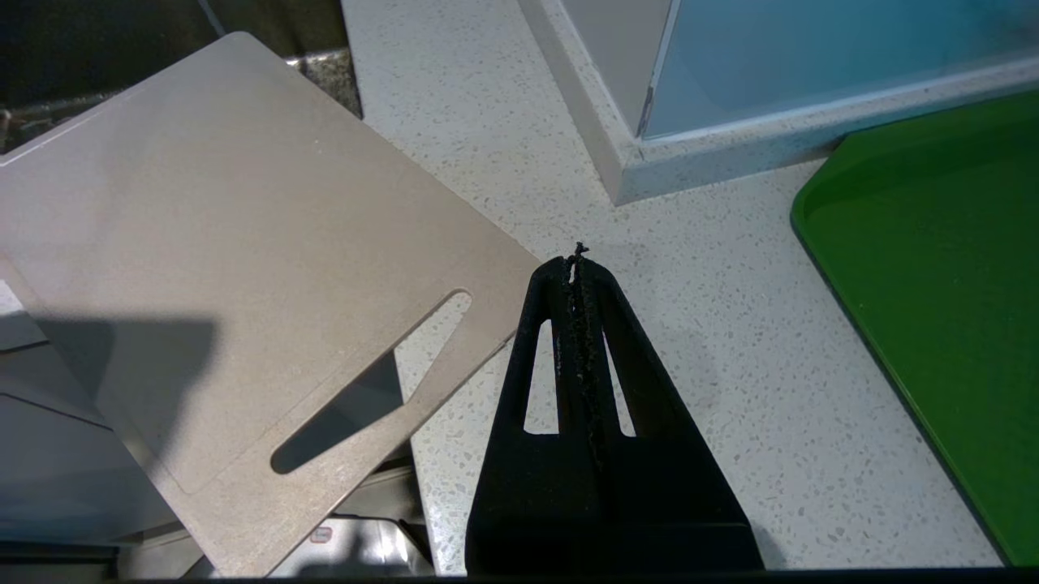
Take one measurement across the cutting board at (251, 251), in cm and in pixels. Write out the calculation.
Real span ≈ 24.9 cm
Edge pixels: (95, 403), (375, 132)
Apparent span = √((375 - 95)² + (403 - 132)²) = 390 px
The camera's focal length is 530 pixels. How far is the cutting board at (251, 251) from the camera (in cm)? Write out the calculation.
Depth = focal length · real span / apparent span = 530 · 24.9 / 390 = 33.8 cm
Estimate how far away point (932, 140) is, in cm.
36.7
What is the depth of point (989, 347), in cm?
31.7
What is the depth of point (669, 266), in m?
0.35
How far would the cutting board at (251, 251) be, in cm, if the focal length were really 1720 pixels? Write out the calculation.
Depth = focal length · real span / apparent span = 1720 · 24.9 / 390 = 109.8 cm
